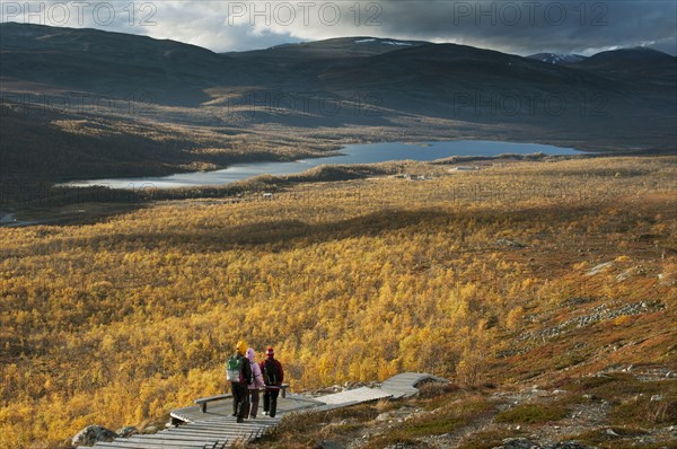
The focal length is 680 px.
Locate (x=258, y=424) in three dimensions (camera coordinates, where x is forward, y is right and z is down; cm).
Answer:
(1530, -179, 451)

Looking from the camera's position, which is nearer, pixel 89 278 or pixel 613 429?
pixel 613 429

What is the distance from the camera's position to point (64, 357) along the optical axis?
30.6 meters

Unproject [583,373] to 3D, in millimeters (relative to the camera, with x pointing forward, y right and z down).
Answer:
(18406, 6653, 4053)

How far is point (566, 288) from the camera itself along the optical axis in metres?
31.2

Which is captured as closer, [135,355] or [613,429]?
[613,429]

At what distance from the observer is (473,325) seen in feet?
92.3

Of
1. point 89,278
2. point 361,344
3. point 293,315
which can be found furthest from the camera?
point 89,278

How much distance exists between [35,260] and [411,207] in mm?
36768

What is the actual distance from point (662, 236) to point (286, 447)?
40588 millimetres

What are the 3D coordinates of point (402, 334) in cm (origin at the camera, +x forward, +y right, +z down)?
(2736, 257, 443)

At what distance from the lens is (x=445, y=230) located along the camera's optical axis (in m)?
55.0

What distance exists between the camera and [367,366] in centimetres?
2383

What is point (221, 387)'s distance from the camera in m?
23.5

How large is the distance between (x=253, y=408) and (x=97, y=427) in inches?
174

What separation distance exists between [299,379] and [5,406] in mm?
10883

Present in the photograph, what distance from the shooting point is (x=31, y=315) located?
37031 mm

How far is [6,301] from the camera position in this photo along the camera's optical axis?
3931 centimetres

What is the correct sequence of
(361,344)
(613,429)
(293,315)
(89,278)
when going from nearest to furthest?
1. (613,429)
2. (361,344)
3. (293,315)
4. (89,278)

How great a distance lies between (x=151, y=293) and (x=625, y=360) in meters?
30.0

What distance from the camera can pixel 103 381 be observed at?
27.2 metres

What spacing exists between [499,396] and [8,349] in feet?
80.4

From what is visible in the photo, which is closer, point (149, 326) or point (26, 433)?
point (26, 433)
